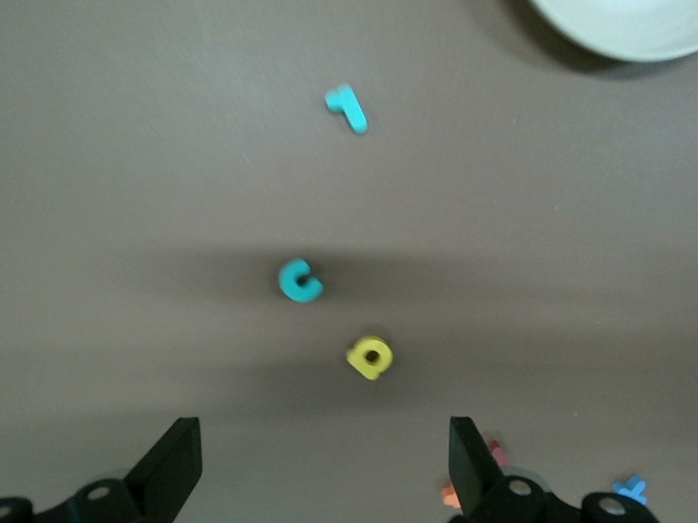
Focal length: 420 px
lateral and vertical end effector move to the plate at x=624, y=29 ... 17.1 cm right, then 19.4 cm up
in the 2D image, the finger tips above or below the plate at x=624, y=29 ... below
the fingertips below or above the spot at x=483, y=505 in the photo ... above
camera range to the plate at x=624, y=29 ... 24.8 cm
